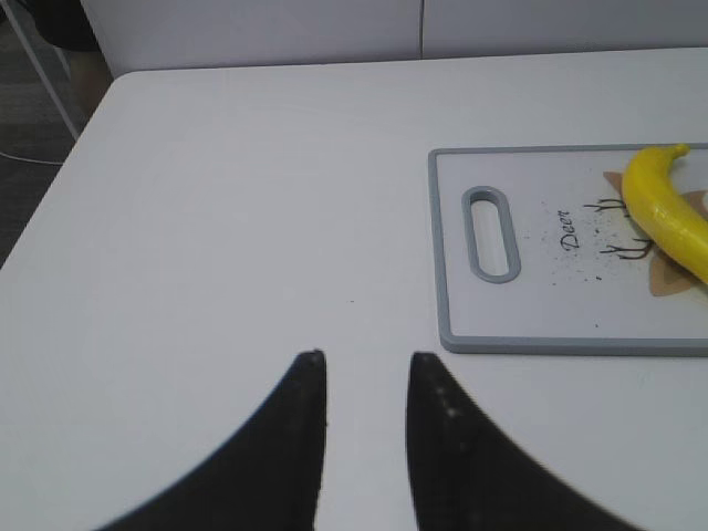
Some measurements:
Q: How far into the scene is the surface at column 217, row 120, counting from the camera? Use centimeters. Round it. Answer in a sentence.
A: In camera coordinates, the surface at column 217, row 120 has a depth of 60 centimeters.
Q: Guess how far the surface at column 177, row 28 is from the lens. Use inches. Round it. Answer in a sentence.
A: In camera coordinates, the surface at column 177, row 28 has a depth of 25 inches.
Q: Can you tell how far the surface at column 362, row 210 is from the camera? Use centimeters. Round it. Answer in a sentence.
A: In this image, the depth of the surface at column 362, row 210 is roughly 49 centimeters.
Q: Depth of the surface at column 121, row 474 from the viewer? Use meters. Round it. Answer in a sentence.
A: The z-distance from the camera to the surface at column 121, row 474 is 0.35 meters.
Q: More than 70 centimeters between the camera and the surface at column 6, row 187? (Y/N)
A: Y
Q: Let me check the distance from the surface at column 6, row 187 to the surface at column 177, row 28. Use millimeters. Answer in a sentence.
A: The straight-line distance between the surface at column 6, row 187 and the surface at column 177, row 28 is 1316 millimeters.
